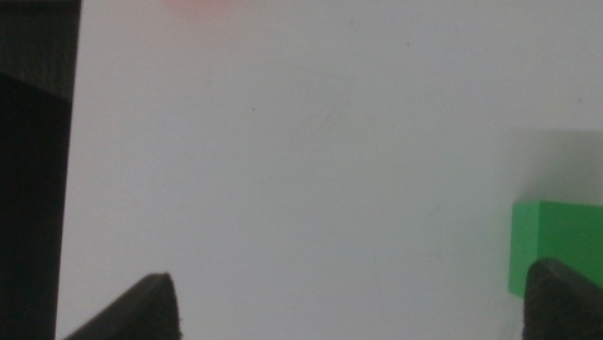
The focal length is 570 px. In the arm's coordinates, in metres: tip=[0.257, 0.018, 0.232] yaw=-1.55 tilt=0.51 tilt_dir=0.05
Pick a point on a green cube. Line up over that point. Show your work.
Green cube: pixel (578, 251)
Going straight down, the gripper lands at: (354, 269)
Offset right in the image ≈ 0.109 m
Offset up in the image ≈ 0.009 m
Image right, in the arm's axes = (cos(yaw), sin(yaw)) = (cos(-1.55), sin(-1.55)) = (0.021, -1.000)
Image up, in the arm's axes = (-sin(yaw), cos(yaw)) = (1.000, 0.021)
Move = offset right × image right + offset up × image up = 0.109 × (0.021, -1.000) + 0.009 × (1.000, 0.021) = (0.011, -0.109) m
Target = tip + move = (0.257, 0.018) + (0.011, -0.109) = (0.268, -0.091) m
Distance to move = √(0.011² + (-0.109)²) = 0.110 m
Lined up to begin with (within 0.02 m)? 0.110 ≥ 0.02, so no
